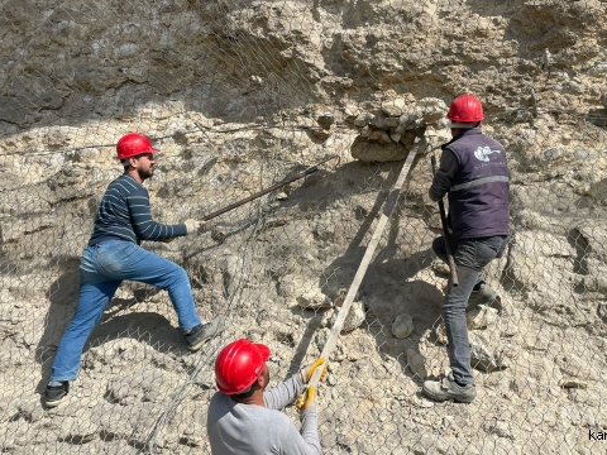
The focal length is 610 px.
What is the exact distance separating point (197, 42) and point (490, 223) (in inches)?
153

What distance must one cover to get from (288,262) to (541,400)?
2.01 meters

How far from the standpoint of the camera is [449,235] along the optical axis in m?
3.81

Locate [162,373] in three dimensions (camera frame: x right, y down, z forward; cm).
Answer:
(-95, 99, 417)

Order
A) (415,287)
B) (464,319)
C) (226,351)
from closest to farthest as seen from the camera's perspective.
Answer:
1. (226,351)
2. (464,319)
3. (415,287)

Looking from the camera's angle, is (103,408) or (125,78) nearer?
(103,408)

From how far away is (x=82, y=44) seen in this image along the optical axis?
6493 millimetres

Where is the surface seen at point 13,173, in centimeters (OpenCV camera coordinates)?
(-279, -52, 603)

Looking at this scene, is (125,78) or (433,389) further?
(125,78)

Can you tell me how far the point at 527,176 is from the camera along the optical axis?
177 inches

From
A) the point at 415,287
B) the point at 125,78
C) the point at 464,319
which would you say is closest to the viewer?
the point at 464,319

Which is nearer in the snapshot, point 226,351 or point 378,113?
point 226,351

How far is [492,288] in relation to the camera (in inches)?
157

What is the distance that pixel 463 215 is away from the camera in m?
3.56

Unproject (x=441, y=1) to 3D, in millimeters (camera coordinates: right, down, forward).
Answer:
(1215, -1980, 5284)

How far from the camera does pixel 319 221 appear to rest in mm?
4727

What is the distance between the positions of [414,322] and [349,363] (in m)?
0.51

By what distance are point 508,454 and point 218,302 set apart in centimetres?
228

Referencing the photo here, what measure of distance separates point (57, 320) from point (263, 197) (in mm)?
1859

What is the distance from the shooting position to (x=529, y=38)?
16.5 feet

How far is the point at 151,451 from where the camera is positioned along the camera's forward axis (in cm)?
372

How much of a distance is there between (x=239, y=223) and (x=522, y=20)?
114 inches

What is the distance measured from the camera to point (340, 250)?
454cm
